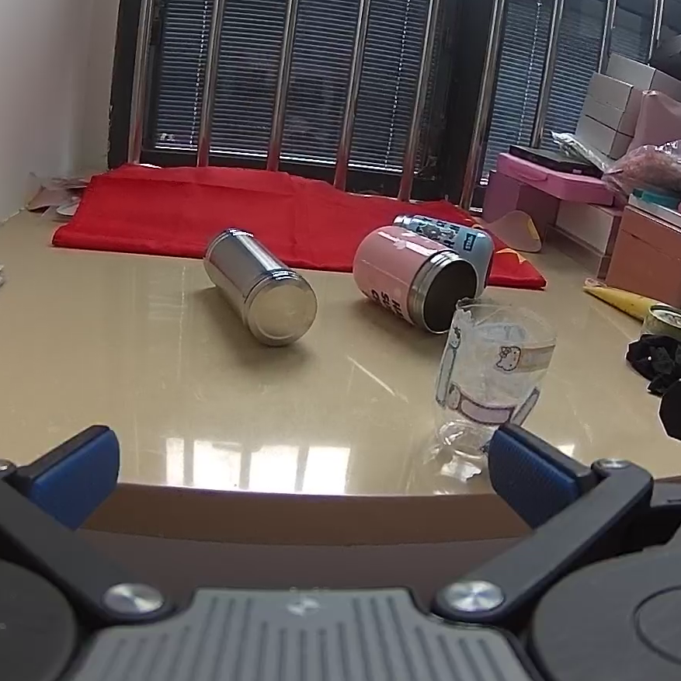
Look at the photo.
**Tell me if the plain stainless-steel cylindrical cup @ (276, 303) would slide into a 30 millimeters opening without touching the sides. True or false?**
false

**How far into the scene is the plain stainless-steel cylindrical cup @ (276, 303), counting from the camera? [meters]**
0.487 meters

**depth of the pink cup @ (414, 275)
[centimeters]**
54.8 centimeters

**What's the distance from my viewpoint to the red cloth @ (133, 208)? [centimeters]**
79.5 centimeters

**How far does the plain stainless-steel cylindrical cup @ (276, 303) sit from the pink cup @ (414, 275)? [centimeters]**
14.4 centimeters

